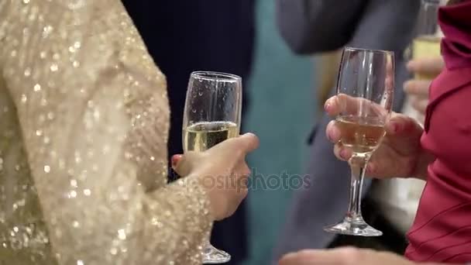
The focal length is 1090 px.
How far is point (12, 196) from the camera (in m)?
0.94
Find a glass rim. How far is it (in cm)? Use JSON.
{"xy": [215, 76], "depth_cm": 108.0}
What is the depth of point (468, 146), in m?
1.03
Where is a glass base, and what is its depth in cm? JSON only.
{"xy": [353, 228], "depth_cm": 112.6}
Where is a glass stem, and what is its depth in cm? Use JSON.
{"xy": [356, 185], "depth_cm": 112.9}
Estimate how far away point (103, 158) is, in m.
0.88
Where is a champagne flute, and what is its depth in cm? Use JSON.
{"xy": [362, 122], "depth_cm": 109.7}
